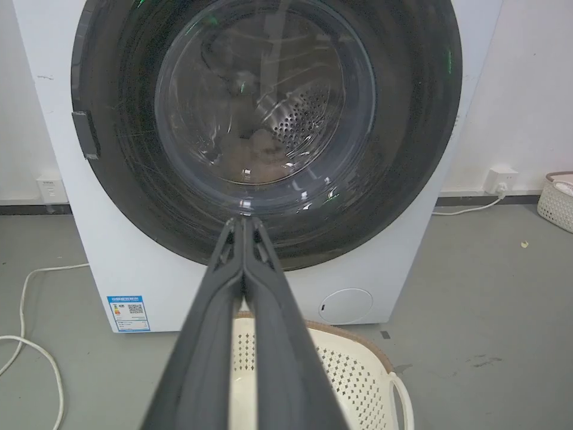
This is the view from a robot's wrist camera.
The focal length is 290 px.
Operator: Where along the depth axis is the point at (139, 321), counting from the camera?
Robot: 22.7 in
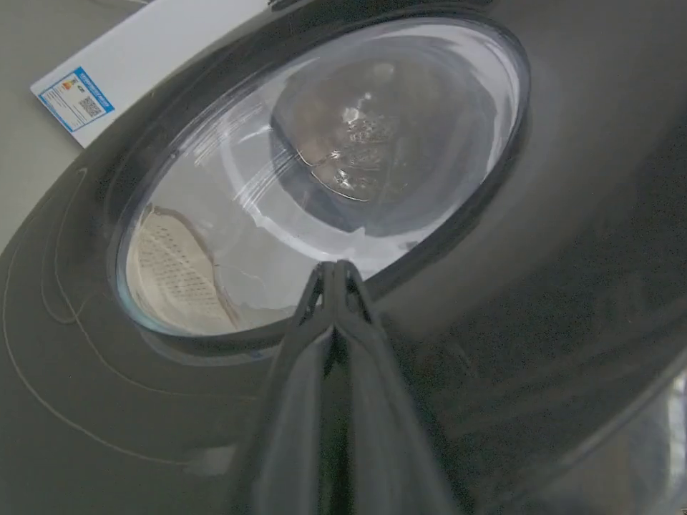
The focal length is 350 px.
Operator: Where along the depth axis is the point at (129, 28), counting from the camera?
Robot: 17.4 in
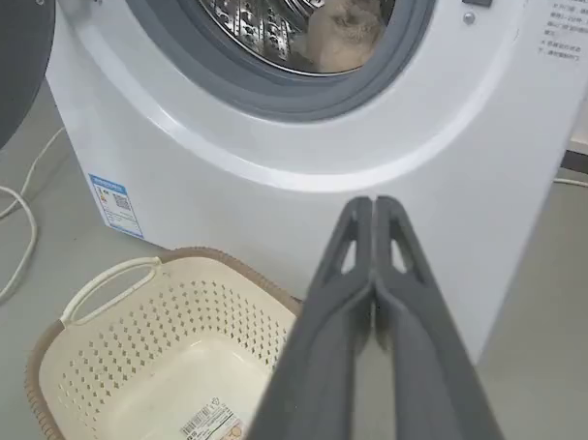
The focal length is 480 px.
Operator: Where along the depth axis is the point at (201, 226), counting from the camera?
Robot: 26.9 in
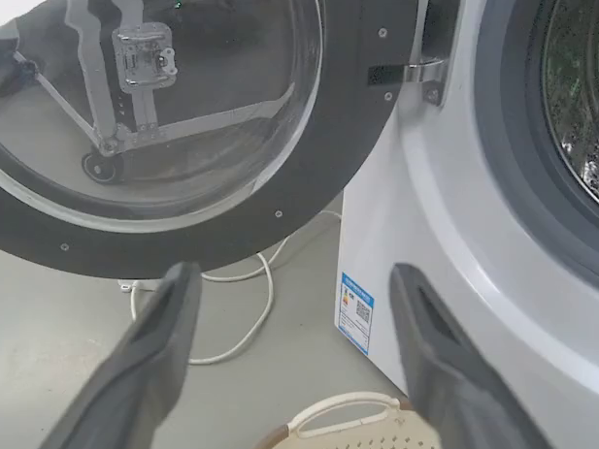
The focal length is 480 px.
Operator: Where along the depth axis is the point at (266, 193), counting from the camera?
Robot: 17.9 in
